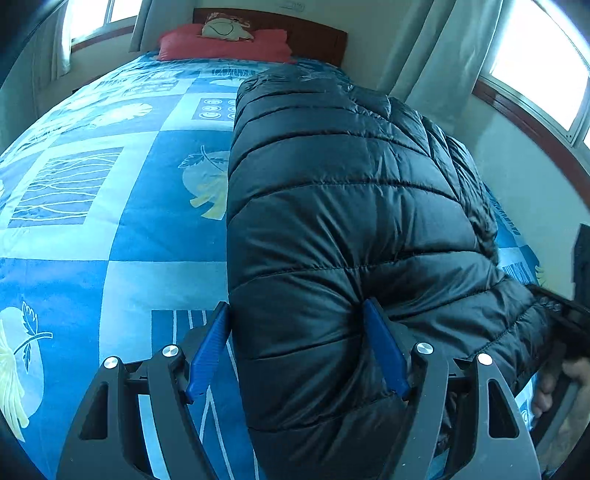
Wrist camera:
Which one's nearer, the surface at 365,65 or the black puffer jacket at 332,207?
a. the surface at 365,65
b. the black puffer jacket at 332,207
b
